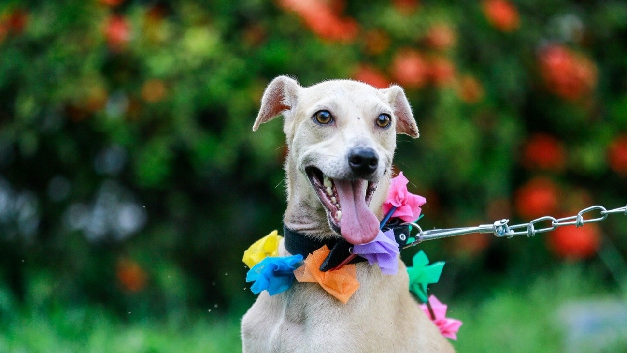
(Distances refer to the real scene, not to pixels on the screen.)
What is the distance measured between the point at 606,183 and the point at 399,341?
6404 millimetres

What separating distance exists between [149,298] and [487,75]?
4.13 m

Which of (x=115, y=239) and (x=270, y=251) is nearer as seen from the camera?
(x=270, y=251)

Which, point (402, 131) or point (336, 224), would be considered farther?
point (402, 131)

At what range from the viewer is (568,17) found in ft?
26.8

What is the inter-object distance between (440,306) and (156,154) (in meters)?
3.08

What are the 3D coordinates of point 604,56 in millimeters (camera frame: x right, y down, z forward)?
(3420, -1410, 8433)

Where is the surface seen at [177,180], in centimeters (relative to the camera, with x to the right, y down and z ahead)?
(-130, 3, 684)

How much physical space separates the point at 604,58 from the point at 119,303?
609 centimetres

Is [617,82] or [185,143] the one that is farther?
[617,82]

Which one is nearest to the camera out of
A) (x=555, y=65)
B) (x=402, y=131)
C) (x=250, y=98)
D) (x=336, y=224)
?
(x=336, y=224)

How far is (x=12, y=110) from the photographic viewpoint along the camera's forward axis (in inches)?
252

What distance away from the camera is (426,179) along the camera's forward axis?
6.93m

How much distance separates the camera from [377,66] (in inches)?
256

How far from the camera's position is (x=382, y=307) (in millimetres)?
2947

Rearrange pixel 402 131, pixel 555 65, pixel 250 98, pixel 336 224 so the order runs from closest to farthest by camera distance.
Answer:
pixel 336 224
pixel 402 131
pixel 250 98
pixel 555 65

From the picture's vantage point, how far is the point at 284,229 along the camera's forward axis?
3244 millimetres

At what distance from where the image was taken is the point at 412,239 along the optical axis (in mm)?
3369

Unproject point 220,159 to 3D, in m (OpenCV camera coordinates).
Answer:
(-0.78, -0.14, 6.02)

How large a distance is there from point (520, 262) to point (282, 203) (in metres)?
3.20

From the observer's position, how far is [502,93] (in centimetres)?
761

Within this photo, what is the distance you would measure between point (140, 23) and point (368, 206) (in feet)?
11.8

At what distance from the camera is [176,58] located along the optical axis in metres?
5.87
